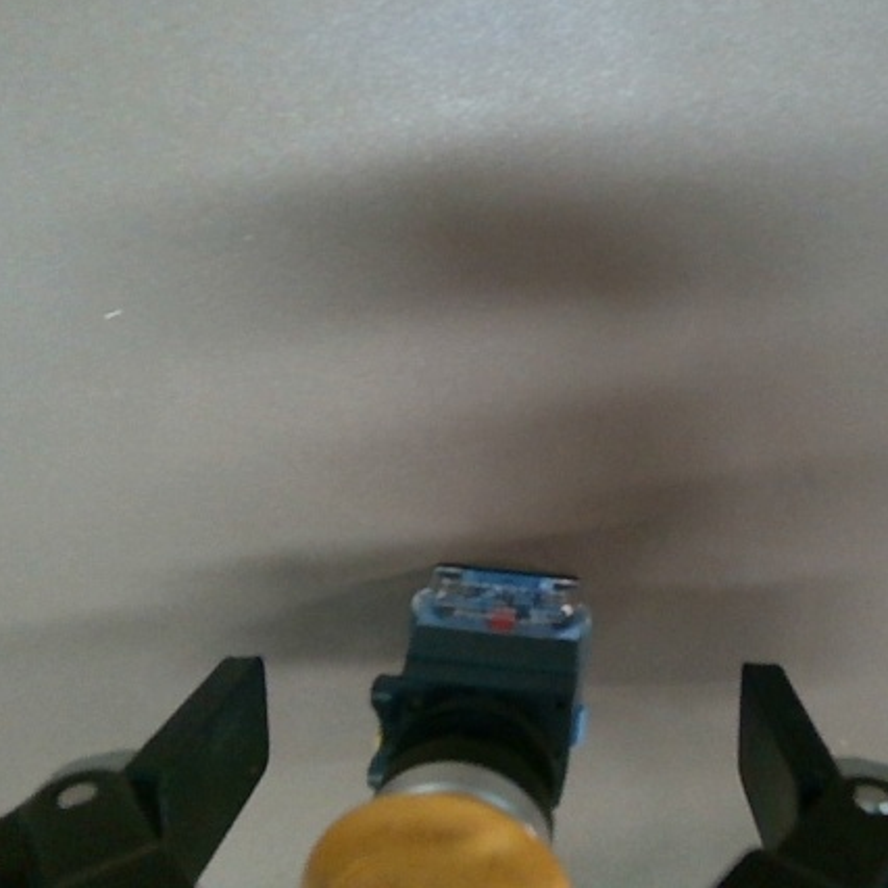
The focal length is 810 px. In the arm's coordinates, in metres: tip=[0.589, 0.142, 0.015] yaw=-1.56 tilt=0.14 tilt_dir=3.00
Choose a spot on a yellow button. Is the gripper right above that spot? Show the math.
Yellow button: at (438, 853)
Where the gripper would land: (517, 626)
Error right in the image: about -0.006 m
Error up in the image: about 0.012 m (measured parallel to the ground, though from here the point appears below the landing spot)
Image right, in the arm's axes = (cos(yaw), sin(yaw)) = (cos(-1.56), sin(-1.56)) = (0.011, -1.000)
Image up, in the arm's axes = (-sin(yaw), cos(yaw)) = (1.000, 0.011)
Move = error right * image right + error up * image up = -0.006 * (0.011, -1.000) + 0.012 * (1.000, 0.011) = (0.012, 0.006) m
Goal = tip + move = (0.589, 0.142) + (0.012, 0.006) = (0.601, 0.148) m
Length of the move = sqrt(0.012^2 + 0.006^2) = 0.013 m
Lined up (within 0.02 m)? 0.013 < 0.02, so yes
